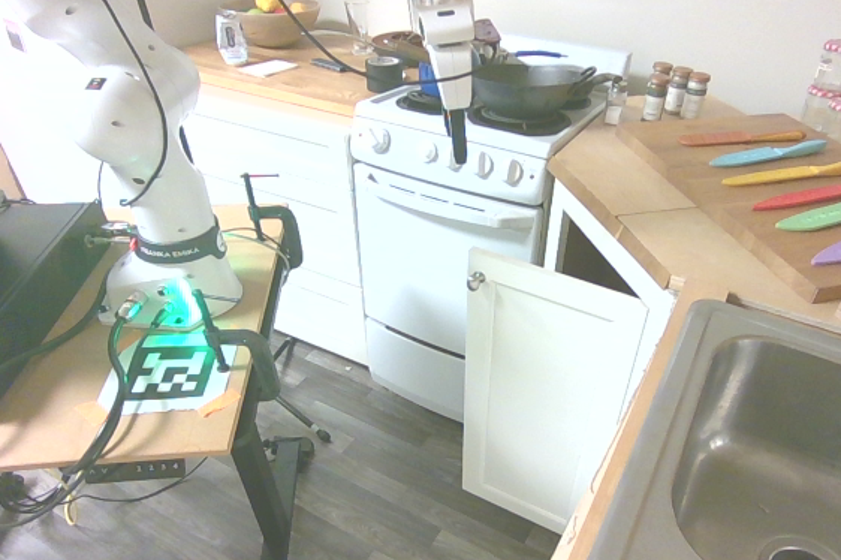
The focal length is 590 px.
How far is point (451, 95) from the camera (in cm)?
76.3
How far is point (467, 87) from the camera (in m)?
0.76
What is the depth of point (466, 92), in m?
0.76
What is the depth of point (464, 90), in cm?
76.2
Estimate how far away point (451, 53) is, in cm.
73.9
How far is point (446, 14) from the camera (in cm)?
73.6
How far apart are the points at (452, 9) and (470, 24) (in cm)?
3.7
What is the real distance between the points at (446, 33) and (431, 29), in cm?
1.9
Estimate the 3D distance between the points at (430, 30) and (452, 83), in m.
0.07
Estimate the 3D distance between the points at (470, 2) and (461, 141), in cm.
18.1
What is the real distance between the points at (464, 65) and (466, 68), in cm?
0.4
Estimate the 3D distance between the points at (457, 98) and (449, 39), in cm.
7.0
